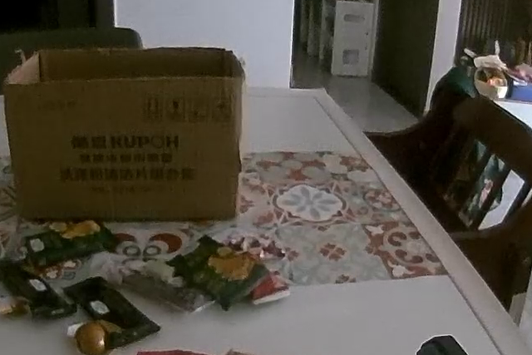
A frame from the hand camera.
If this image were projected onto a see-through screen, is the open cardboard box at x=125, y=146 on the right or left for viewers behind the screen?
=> Right
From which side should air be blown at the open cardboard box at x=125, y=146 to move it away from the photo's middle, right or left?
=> Right
